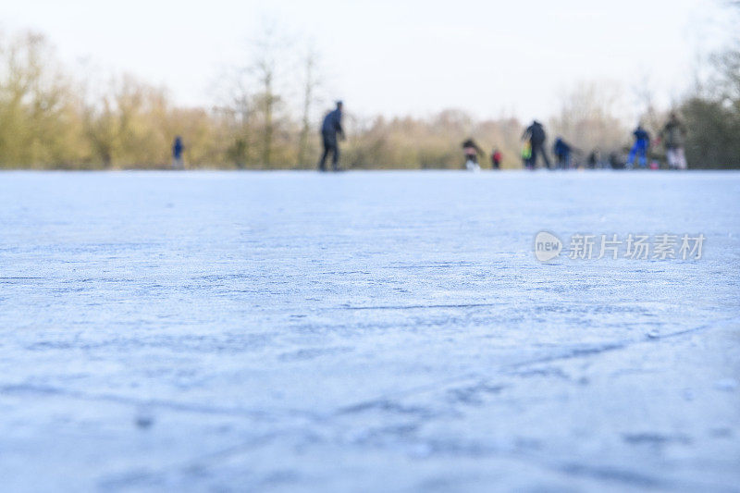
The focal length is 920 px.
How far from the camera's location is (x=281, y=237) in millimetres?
6375

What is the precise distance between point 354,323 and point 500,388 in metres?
0.97

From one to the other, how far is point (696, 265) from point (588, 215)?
4.28m

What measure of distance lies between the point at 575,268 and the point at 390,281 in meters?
1.08

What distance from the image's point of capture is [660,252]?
5.37 meters

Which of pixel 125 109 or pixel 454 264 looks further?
pixel 125 109

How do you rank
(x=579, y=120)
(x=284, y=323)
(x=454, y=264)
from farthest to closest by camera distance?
(x=579, y=120)
(x=454, y=264)
(x=284, y=323)

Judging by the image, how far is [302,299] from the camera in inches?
140

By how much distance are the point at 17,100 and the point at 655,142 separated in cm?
3304

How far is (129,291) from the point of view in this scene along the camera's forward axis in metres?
3.75

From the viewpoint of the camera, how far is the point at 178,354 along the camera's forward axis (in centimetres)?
251

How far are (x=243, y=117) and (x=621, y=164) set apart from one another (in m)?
20.0

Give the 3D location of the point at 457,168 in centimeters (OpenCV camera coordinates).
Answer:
(588, -523, 6184)

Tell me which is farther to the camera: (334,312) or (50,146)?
(50,146)

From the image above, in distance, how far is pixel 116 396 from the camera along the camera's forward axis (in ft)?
6.79

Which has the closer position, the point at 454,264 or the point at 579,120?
the point at 454,264

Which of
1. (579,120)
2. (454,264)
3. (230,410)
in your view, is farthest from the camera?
(579,120)

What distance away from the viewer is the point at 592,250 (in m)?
5.50

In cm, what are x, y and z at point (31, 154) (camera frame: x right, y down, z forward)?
(-1751, -479, 4762)

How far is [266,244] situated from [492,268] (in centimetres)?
179

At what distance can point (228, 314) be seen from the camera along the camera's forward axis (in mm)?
3213

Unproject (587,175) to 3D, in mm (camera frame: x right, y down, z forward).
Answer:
(6236, -2039, 26328)

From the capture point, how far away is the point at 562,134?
247 ft
